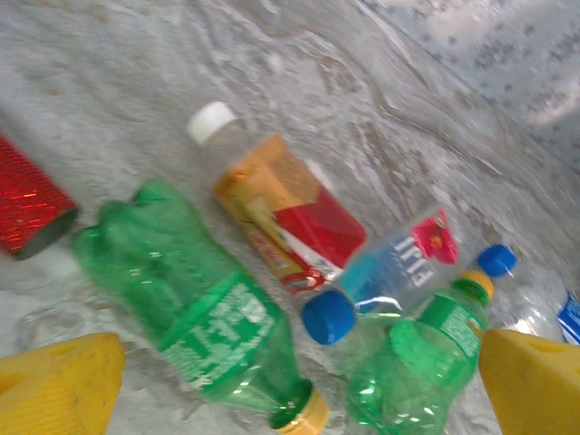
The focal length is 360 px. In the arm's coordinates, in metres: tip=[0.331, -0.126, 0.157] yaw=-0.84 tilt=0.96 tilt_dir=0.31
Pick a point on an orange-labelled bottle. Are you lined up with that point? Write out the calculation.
Orange-labelled bottle: pixel (280, 213)
Where the gripper would land, going straight down: (204, 358)
Error right in the image ≈ 0.037 m
Error up in the image ≈ 0.080 m
Image right, in the arm's axes = (cos(yaw), sin(yaw)) = (cos(-0.84), sin(-0.84)) = (0.667, -0.745)
Image up, in the arm's axes = (-sin(yaw), cos(yaw)) = (0.745, 0.667)
Move = error right × image right + error up × image up = 0.037 × (0.667, -0.745) + 0.080 × (0.745, 0.667) = (0.084, 0.026) m
Goal = tip + move = (0.331, -0.126) + (0.084, 0.026) = (0.415, -0.100) m
Distance to move = √(0.084² + 0.026²) = 0.088 m
Lined up (within 0.02 m)? 0.088 ≥ 0.02, so no
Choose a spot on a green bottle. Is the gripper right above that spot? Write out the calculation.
Green bottle: pixel (199, 317)
Where the gripper would land, going straight down: (204, 358)
Error right in the image ≈ -0.005 m
Error up in the image ≈ 0.017 m
Image right, in the arm's axes = (cos(yaw), sin(yaw)) = (cos(-0.84), sin(-0.84)) = (0.667, -0.745)
Image up, in the arm's axes = (-sin(yaw), cos(yaw)) = (0.745, 0.667)
Move = error right × image right + error up × image up = -0.005 × (0.667, -0.745) + 0.017 × (0.745, 0.667) = (0.009, 0.015) m
Goal = tip + move = (0.331, -0.126) + (0.009, 0.015) = (0.340, -0.111) m
Distance to move = √(0.009² + 0.015²) = 0.017 m
Lined up (within 0.02 m)? 0.017 < 0.02, so yes
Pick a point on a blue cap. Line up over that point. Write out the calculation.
Blue cap: pixel (328, 317)
Where the gripper would land, going straight down: (204, 358)
Error right in the image ≈ 0.077 m
Error up in the image ≈ 0.024 m
Image right, in the arm's axes = (cos(yaw), sin(yaw)) = (cos(-0.84), sin(-0.84)) = (0.667, -0.745)
Image up, in the arm's axes = (-sin(yaw), cos(yaw)) = (0.745, 0.667)
Move = error right × image right + error up × image up = 0.077 × (0.667, -0.745) + 0.024 × (0.745, 0.667) = (0.069, -0.041) m
Goal = tip + move = (0.331, -0.126) + (0.069, -0.041) = (0.400, -0.167) m
Distance to move = √(0.069² + (-0.041)²) = 0.080 m
Lined up to begin with (within 0.02 m)? 0.080 ≥ 0.02, so no
